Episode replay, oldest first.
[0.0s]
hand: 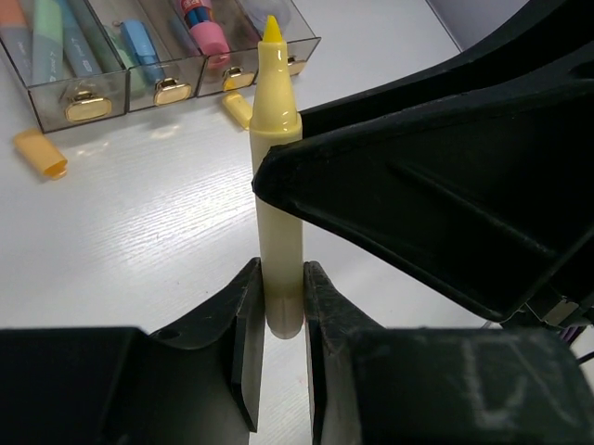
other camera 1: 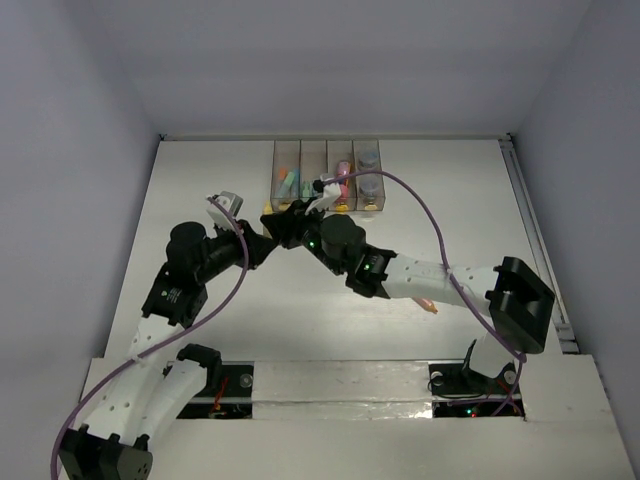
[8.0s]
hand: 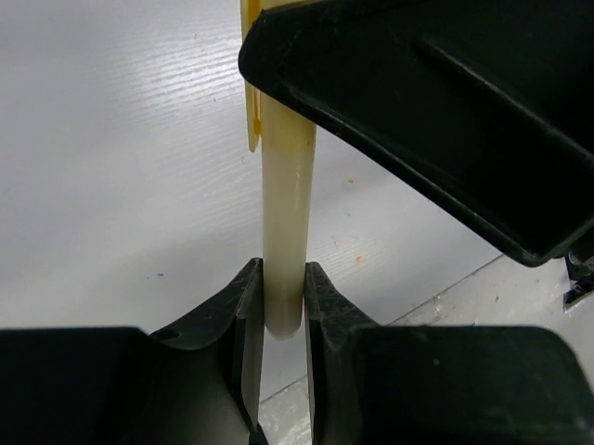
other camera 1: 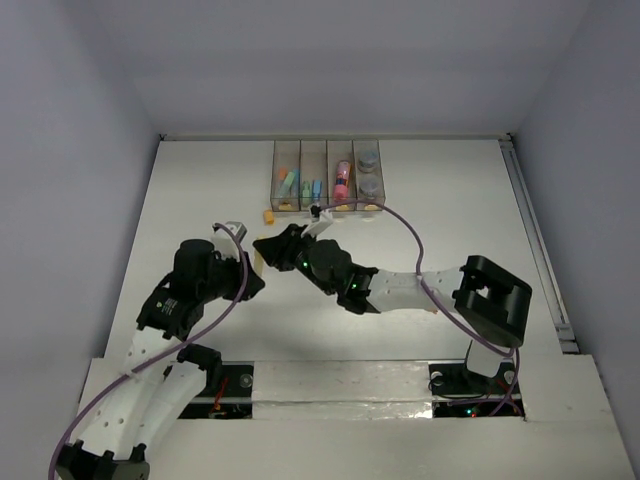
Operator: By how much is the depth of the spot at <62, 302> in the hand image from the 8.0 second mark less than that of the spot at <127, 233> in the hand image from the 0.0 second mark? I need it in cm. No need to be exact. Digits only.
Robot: 9
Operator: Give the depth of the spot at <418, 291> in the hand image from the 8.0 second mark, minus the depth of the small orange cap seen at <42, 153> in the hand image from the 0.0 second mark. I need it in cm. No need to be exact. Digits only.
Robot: 5
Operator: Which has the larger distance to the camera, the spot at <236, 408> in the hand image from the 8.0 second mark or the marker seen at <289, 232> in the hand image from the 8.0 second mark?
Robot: marker seen at <289, 232> in the hand image from the 8.0 second mark
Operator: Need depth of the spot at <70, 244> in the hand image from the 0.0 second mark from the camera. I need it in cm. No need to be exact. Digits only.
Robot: 31
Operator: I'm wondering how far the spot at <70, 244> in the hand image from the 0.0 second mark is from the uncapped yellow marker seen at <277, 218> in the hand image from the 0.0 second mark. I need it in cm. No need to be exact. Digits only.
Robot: 28
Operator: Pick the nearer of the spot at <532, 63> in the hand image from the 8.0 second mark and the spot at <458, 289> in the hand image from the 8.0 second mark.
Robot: spot at <532, 63> in the hand image from the 8.0 second mark
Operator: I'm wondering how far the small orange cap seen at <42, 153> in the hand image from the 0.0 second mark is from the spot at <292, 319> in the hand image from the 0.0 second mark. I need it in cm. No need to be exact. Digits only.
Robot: 30
